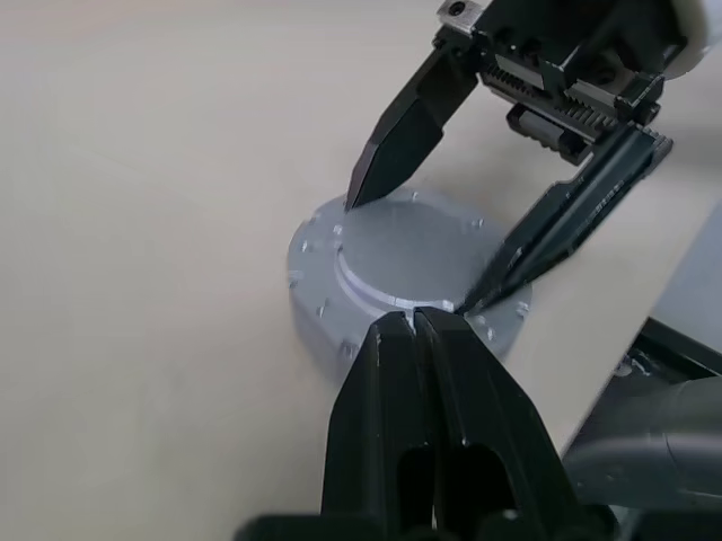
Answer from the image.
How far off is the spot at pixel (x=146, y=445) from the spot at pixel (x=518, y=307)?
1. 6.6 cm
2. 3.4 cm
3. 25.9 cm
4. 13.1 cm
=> 4. 13.1 cm
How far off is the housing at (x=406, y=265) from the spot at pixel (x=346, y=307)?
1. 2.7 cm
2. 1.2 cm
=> 1. 2.7 cm
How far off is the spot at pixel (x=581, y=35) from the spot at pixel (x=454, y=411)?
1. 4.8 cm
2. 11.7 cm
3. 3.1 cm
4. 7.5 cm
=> 2. 11.7 cm
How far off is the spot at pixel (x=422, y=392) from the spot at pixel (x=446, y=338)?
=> 1.2 cm
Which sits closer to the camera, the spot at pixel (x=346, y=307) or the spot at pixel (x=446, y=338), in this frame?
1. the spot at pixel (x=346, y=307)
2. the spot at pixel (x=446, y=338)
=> 2. the spot at pixel (x=446, y=338)
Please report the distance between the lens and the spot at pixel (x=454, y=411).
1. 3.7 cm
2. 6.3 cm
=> 2. 6.3 cm
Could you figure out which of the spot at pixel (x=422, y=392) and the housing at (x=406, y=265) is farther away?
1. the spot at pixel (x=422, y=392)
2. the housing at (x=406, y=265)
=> 2. the housing at (x=406, y=265)
